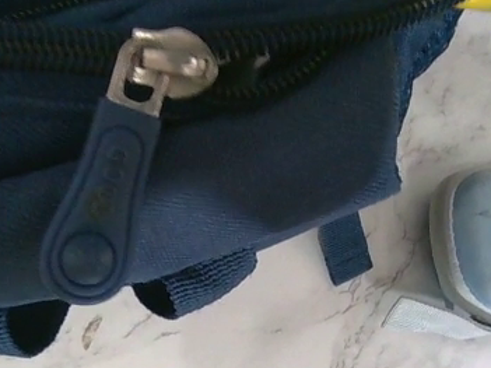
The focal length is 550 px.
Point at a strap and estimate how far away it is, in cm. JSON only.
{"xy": [344, 244], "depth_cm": 27.1}
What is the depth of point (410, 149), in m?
0.306
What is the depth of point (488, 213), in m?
0.262
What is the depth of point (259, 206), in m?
0.092
